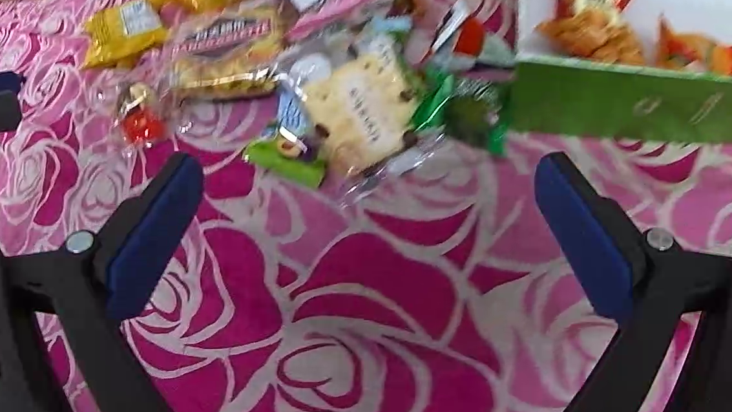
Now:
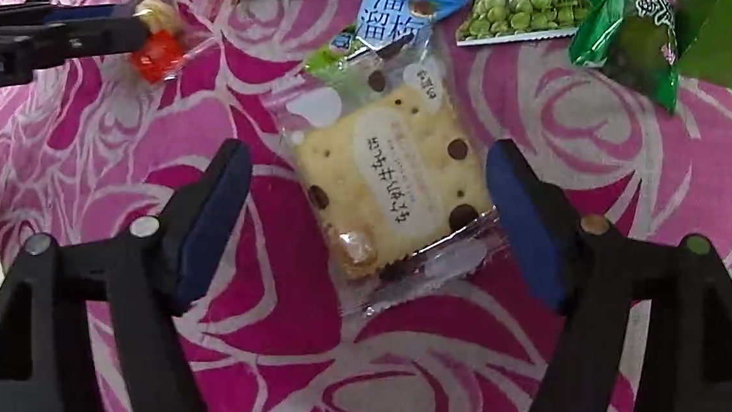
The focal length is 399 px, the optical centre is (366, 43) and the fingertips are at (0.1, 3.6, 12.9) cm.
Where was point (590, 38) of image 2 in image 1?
[425, 115]
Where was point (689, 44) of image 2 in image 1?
[509, 109]
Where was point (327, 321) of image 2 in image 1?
[272, 313]
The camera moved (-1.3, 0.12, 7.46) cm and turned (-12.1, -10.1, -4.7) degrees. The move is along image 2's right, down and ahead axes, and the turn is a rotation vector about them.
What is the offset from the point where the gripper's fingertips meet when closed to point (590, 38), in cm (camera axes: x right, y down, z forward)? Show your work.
Same point in image 1: (425, 115)
Lens distortion: too large to triangulate
Estimated depth ≈ 12.0 cm
Right of the camera ≈ 7.6 cm
Down from the camera ≈ -0.2 cm
Offset = (right, down, depth) - fingertips = (7.6, -0.2, 12.0) - (0.1, 3.6, 12.9) = (7.5, -3.8, -0.9) cm
Is that point where the fingertips would close? no
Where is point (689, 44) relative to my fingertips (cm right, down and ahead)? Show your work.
Same point in image 1: (509, 109)
Lens distortion: too large to triangulate
Estimated depth ≈ 11.5 cm
Right of the camera ≈ 12.4 cm
Down from the camera ≈ 0.1 cm
Offset = (right, down, depth) - fingertips = (12.4, 0.1, 11.5) - (0.1, 3.6, 12.9) = (12.3, -3.5, -1.4) cm
Is that point where the fingertips would close? no
